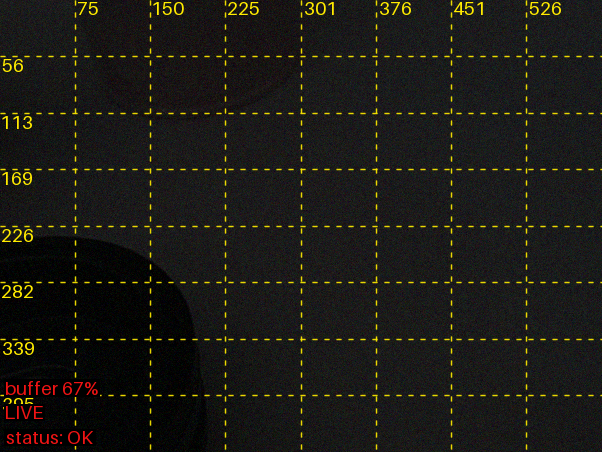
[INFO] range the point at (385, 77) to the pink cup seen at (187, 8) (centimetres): 8.8
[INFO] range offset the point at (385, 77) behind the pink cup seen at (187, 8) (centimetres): 4.2
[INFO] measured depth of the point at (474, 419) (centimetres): 16.2
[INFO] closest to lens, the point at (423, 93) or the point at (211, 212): point at (211, 212)
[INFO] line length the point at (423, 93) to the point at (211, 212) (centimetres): 10.3
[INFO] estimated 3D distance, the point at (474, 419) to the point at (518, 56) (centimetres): 17.3
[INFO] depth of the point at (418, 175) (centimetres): 22.8
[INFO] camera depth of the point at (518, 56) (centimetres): 27.5
